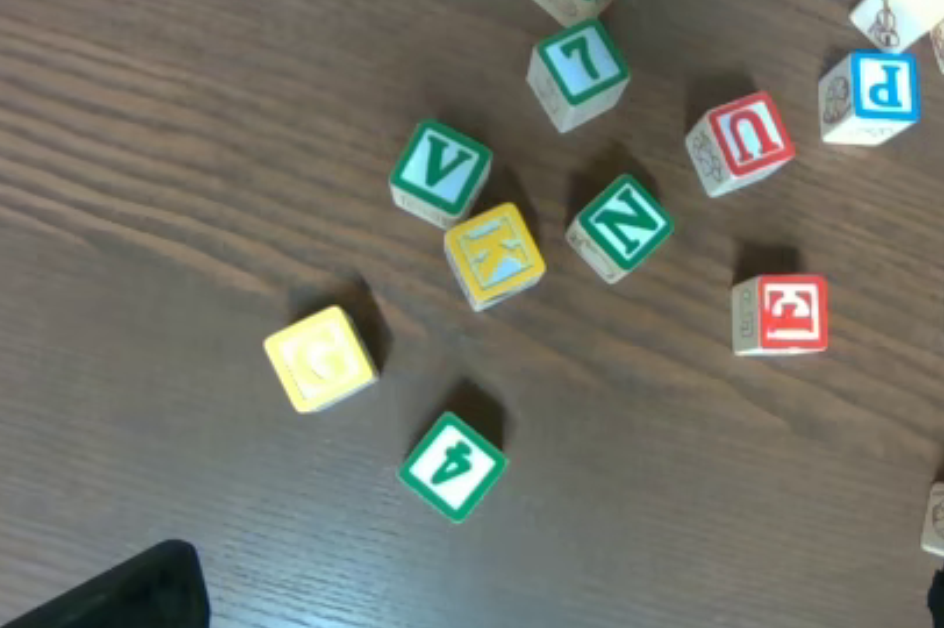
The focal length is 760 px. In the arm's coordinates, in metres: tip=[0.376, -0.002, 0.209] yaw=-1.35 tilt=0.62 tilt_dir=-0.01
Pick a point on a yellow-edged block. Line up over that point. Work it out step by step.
Yellow-edged block: pixel (317, 352)
Going straight down, the gripper lands at: (476, 483)
Offset right in the image ≈ -0.058 m
Offset up in the image ≈ 0.046 m
Image right, in the arm's axes = (cos(yaw), sin(yaw)) = (cos(-1.35), sin(-1.35)) = (0.219, -0.976)
Image up, in the arm's axes = (-sin(yaw), cos(yaw)) = (0.976, 0.219)
Move = offset right · image right + offset up · image up = -0.058 · (0.219, -0.976) + 0.046 · (0.976, 0.219) = (0.032, 0.067) m
Goal = tip + move = (0.376, -0.002) + (0.032, 0.067) = (0.408, 0.065) m
Distance to move = √(0.032² + 0.067²) = 0.074 m
Lined up before the move (within 0.02 m)? 0.074 ≥ 0.02, so no
